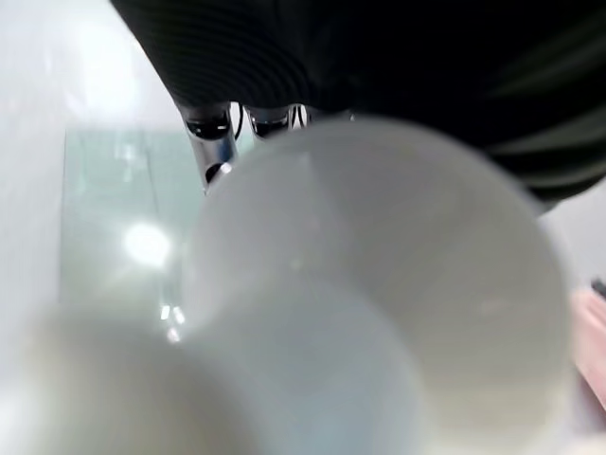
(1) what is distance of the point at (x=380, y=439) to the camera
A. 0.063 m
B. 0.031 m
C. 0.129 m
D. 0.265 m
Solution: C
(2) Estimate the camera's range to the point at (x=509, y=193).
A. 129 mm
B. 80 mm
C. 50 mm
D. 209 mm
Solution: B
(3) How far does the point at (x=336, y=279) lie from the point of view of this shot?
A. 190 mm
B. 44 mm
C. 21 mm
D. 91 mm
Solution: D
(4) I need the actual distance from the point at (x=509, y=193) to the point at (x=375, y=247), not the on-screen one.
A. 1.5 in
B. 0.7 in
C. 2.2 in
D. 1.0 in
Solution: A
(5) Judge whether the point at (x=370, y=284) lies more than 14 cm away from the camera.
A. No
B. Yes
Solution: A
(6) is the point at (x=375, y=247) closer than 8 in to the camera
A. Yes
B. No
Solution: A
